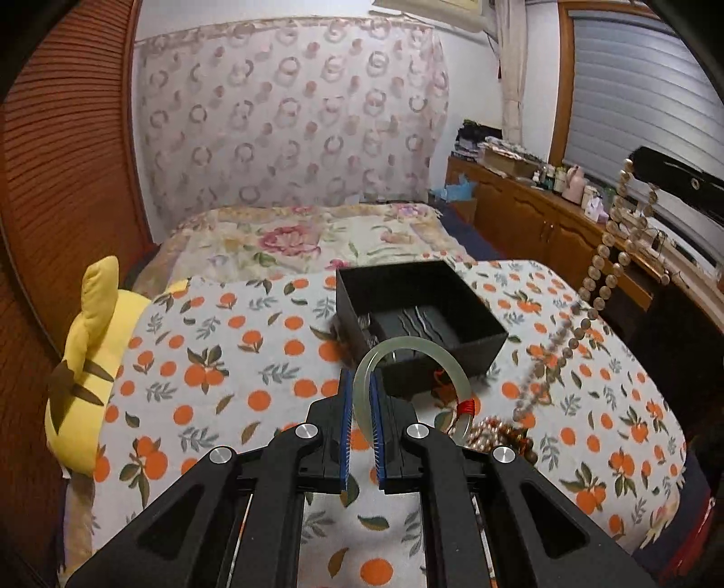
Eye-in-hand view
Input: Is the separation between pixel (237, 258) and the camera under 60 inches?
Output: Yes.
Input: Tell me the distance from the camera to the wooden dresser near (534, 217). Answer in inches. Round it.
Output: 53 inches.
Input: Find the distance between pixel (520, 390) and the camera. Answer in inches. Round it.
Output: 10 inches.
